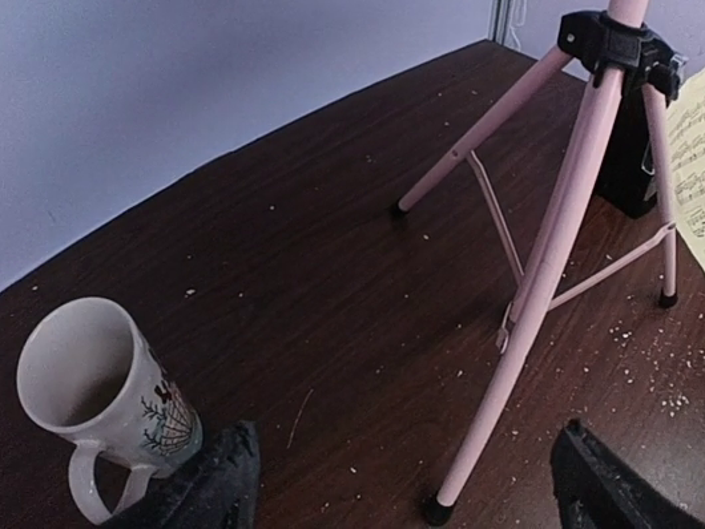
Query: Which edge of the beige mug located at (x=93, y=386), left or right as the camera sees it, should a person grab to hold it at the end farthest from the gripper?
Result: Left.
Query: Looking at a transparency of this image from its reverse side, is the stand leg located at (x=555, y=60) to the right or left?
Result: Left.
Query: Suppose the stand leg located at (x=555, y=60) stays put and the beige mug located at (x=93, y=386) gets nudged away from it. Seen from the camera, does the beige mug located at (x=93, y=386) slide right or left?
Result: Left.
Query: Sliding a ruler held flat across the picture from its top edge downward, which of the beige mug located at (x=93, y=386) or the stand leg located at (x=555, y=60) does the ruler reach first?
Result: The stand leg.
